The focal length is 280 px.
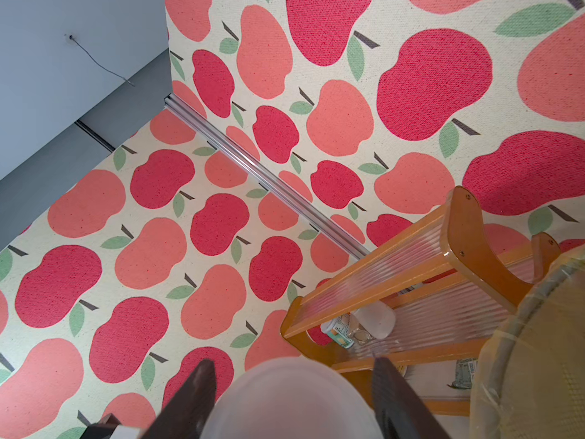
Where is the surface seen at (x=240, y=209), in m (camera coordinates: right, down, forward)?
(-0.161, -0.029, 0.861)

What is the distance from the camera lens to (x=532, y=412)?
19.0cm

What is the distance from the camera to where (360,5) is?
1.355ft

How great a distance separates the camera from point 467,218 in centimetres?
31.4

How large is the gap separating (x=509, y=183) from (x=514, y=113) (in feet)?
0.402

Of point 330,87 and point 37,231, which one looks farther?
point 37,231

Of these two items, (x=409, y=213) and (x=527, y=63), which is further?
(x=409, y=213)

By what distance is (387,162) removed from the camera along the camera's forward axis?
58.9 centimetres

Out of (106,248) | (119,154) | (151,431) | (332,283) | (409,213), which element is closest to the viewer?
(151,431)

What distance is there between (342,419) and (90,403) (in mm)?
806

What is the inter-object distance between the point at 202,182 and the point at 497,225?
74.9 cm

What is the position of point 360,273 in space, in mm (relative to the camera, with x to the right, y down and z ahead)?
(118, 87, 486)

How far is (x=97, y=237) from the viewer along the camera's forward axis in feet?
2.378

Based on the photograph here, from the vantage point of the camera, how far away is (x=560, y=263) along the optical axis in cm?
20.8

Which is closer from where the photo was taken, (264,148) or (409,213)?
(409,213)

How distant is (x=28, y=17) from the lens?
1.415m

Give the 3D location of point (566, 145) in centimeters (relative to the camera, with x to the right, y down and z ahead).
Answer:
(37.6, -9.4, 38.4)

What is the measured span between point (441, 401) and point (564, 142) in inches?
17.97

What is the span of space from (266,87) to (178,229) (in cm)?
43.4

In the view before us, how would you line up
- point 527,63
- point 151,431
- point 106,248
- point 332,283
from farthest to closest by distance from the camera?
point 106,248, point 332,283, point 527,63, point 151,431

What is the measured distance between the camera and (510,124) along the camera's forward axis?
405 millimetres

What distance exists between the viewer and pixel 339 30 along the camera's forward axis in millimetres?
455

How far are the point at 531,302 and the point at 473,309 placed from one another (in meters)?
0.240
